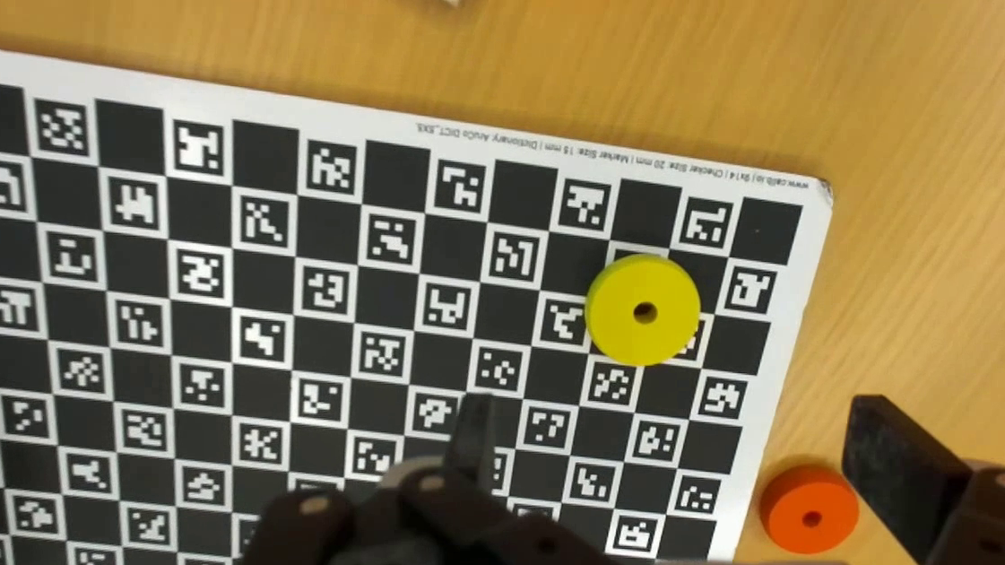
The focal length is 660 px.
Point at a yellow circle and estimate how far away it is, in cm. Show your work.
Position in the image: (643, 301)
Edge pixels: (585, 310), (699, 310)
Size in pixels = 699 − 585 = 114 px
Real size ≈ 3.6 cm
Distance = focal length × real size / size in pixels = 660 × 3.6 / 114 = 20.8 cm
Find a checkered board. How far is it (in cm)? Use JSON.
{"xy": [277, 265], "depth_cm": 21.2}
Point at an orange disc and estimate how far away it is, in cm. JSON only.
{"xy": [810, 512], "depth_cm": 25.9}
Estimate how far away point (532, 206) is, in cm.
20.8
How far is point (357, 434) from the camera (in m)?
0.231
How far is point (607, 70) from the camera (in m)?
0.200
